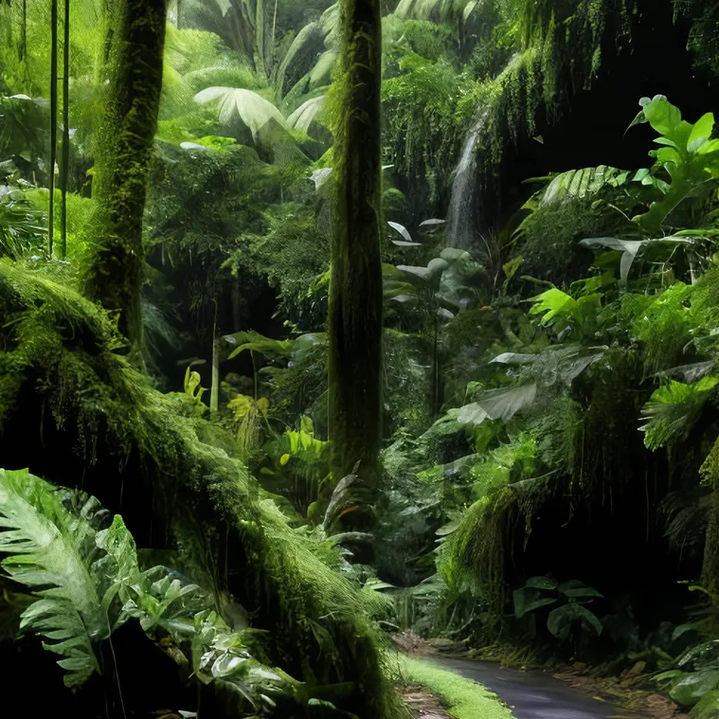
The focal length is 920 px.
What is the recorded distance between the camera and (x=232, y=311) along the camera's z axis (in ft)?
72.0

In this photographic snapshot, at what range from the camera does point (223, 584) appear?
493 centimetres

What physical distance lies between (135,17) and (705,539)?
20.1 feet

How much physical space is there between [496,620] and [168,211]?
11826 millimetres

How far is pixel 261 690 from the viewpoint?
4248 mm

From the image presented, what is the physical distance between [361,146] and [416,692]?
6189mm

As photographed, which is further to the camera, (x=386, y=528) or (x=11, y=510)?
(x=386, y=528)

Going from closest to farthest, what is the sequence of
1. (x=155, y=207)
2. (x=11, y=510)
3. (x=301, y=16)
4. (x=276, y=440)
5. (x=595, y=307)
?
(x=11, y=510)
(x=595, y=307)
(x=276, y=440)
(x=155, y=207)
(x=301, y=16)

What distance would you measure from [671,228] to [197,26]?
818 inches

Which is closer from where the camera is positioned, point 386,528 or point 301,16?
point 386,528

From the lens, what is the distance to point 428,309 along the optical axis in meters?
15.2

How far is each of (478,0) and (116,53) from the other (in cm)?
999

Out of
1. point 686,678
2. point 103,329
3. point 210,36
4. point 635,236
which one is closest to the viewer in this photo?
point 103,329

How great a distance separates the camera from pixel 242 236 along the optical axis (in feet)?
62.4

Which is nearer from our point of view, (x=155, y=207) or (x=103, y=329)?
(x=103, y=329)

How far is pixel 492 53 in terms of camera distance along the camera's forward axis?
54.4 ft

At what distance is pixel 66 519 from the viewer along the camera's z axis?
411 cm

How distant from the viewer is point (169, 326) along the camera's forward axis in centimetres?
2115

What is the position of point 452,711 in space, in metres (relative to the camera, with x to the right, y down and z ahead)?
(0.62, 2.33, 6.30)

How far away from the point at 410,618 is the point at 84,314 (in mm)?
7420

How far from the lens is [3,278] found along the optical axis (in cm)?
477

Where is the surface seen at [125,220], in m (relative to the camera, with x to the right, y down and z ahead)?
(-1.75, -1.05, 6.93)

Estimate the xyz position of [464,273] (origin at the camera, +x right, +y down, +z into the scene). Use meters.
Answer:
(1.72, -1.41, 15.01)
